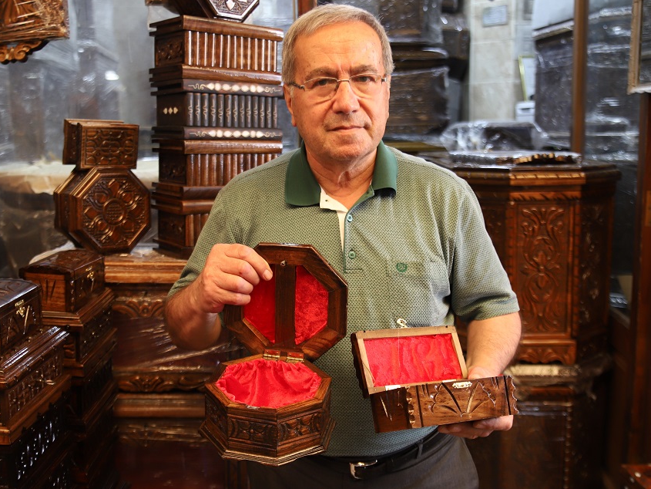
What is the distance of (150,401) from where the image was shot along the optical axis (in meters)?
3.06

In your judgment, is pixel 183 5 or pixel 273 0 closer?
pixel 183 5

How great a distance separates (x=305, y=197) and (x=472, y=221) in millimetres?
435

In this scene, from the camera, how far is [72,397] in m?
2.45

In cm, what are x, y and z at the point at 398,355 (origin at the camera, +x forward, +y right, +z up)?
(176, 17, -26)

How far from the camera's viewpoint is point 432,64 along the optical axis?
13.7 feet

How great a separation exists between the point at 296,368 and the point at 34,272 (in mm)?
1108

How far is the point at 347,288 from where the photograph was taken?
175cm

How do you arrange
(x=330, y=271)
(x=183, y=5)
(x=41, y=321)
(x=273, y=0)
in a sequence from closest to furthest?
(x=330, y=271) < (x=41, y=321) < (x=183, y=5) < (x=273, y=0)

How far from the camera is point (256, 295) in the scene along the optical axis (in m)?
1.79

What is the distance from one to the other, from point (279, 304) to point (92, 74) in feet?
9.45

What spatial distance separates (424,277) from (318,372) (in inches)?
14.2

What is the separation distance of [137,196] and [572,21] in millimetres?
2469

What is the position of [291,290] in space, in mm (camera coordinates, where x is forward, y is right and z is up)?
(1742, -79, -107)

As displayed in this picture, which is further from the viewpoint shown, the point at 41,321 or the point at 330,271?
the point at 41,321

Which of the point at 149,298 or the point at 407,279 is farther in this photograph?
the point at 149,298

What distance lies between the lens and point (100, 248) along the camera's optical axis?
3.09 m

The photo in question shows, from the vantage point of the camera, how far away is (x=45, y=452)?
2100 mm

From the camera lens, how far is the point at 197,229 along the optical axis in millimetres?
3089

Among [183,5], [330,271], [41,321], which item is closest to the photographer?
[330,271]

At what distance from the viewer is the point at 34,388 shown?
1983mm

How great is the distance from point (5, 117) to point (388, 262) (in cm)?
289

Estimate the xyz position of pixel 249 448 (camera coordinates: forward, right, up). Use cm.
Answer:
(158, -16, -43)
